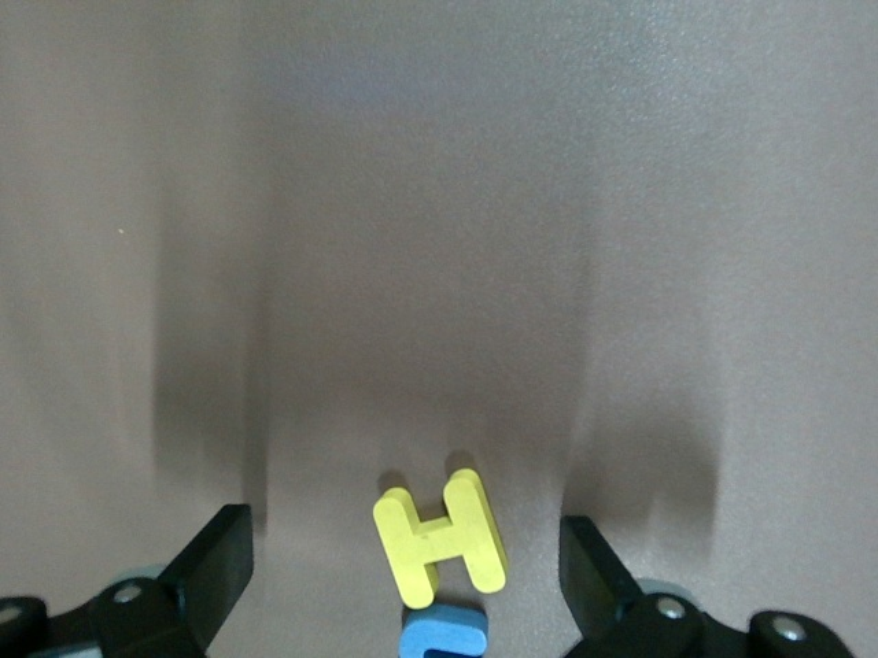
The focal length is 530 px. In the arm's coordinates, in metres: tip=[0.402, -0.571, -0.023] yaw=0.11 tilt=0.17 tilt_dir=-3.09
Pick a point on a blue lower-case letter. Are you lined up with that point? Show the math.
Blue lower-case letter: at (449, 629)
Where the gripper would land: (409, 535)
Gap right in the picture ≈ 0.015 m
Gap up in the picture ≈ -0.017 m
Picture right, in the arm's axes = (cos(yaw), sin(yaw)) = (cos(0.11), sin(0.11)) = (0.994, 0.110)
Picture up, in the arm's axes = (-sin(yaw), cos(yaw)) = (-0.110, 0.994)
Move = gap right × picture right + gap up × picture up = 0.015 × (0.994, 0.110) + (-0.017) × (-0.110, 0.994) = (0.017, -0.015) m
New position = tip + move = (0.402, -0.571) + (0.017, -0.015) = (0.419, -0.586) m
Length of the move = √(0.017² + (-0.015)²) = 0.023 m
Lined up (within 0.02 m)? 0.023 ≥ 0.02, so no
